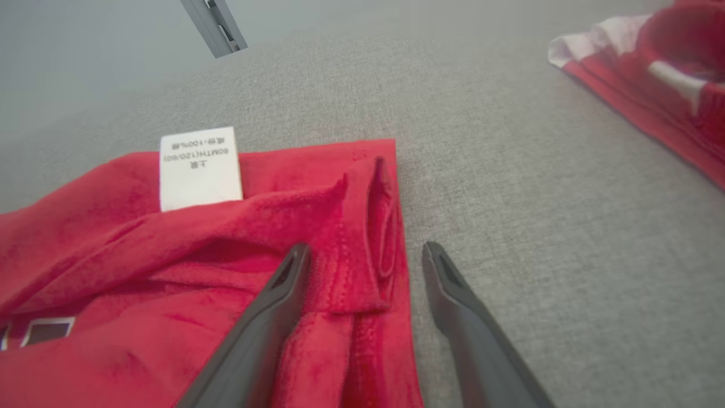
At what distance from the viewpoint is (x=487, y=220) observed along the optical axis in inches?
4.05

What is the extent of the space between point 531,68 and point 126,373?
0.722 ft

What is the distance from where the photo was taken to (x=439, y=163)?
0.401 feet

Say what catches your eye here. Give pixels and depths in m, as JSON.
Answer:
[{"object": "red hem", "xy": [369, 237], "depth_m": 0.096}]

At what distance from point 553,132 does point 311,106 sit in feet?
0.420

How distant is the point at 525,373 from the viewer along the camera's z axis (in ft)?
0.194

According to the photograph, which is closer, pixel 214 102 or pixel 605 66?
pixel 605 66

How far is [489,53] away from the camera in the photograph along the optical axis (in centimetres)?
16.5

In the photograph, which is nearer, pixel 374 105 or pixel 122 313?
pixel 122 313

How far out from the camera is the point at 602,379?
72mm

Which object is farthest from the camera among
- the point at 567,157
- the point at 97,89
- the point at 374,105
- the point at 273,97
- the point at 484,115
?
the point at 97,89

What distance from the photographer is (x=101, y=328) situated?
0.306 feet

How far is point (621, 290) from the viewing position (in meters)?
0.082

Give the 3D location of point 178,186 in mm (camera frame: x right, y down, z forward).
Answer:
(-67, -14, 100)

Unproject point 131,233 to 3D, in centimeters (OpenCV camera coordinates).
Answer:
(-8.5, 0.3, 10.0)

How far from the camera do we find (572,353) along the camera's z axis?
77 millimetres

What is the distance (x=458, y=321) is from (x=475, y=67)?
0.149 metres

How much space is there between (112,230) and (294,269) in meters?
0.078
